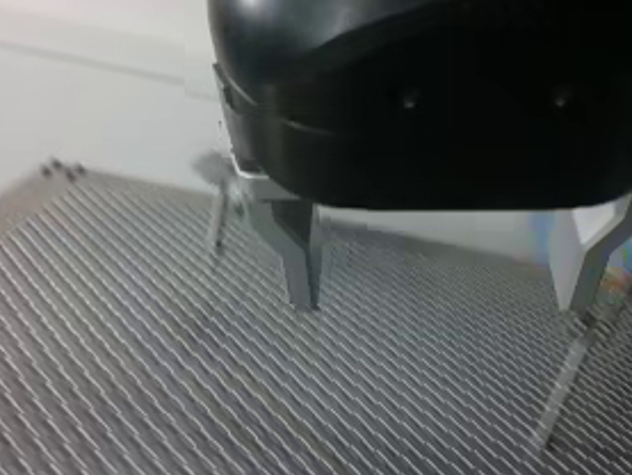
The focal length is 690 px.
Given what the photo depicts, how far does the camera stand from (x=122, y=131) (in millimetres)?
1405

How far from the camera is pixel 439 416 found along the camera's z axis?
0.57 metres

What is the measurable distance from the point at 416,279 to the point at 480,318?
3.79 inches

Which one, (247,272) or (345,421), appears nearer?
(345,421)

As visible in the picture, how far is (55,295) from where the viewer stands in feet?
2.14

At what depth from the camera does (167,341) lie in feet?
2.01

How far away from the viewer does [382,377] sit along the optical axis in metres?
0.61

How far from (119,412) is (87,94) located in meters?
0.99

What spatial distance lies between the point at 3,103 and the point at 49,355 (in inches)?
38.91

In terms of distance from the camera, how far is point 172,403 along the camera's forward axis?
538mm

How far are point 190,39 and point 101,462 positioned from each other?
1209 millimetres

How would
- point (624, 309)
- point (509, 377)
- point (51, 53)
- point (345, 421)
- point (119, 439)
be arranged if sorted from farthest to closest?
1. point (51, 53)
2. point (624, 309)
3. point (509, 377)
4. point (345, 421)
5. point (119, 439)

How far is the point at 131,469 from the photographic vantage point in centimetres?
46.9

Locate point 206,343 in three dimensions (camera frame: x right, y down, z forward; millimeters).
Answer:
(-96, 94, 619)

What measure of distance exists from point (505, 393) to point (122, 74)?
1017mm

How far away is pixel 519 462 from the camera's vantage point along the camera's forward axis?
53.3cm

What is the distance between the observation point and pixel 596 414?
61.2 centimetres

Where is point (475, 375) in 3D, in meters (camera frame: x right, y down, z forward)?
(0.150, 0.130, 0.637)

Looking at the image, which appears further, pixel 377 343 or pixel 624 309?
pixel 624 309

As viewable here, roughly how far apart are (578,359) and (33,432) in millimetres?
401

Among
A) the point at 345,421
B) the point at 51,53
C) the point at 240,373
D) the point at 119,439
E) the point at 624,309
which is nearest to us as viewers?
the point at 119,439

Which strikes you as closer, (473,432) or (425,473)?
(425,473)

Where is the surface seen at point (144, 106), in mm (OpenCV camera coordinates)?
(-324, -249, 1380)
